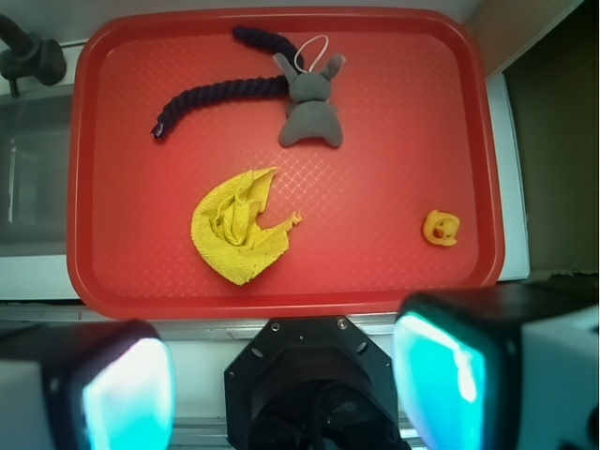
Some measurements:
camera range to the surface at (372, 39): 12 inches.
the surface at (67, 58)–the surface at (372, 39) distance: 13 inches.
true distance the surface at (311, 315) to the tiny yellow duck at (441, 228): 6 inches.
estimated depth of the surface at (142, 146): 12 inches.
